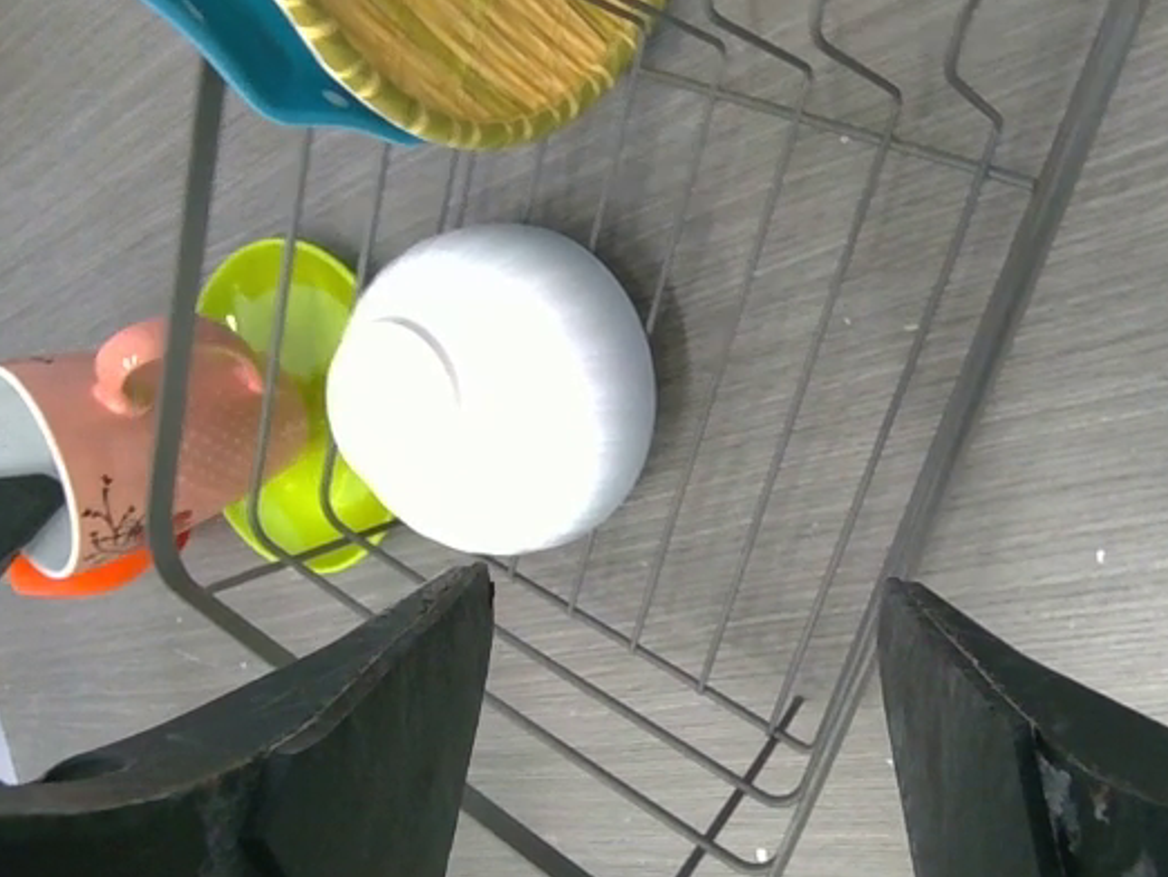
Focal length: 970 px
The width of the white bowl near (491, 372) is 108 millimeters.
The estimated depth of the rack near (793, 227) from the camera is 322 millimeters.
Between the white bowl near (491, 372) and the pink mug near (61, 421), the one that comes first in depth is the white bowl.
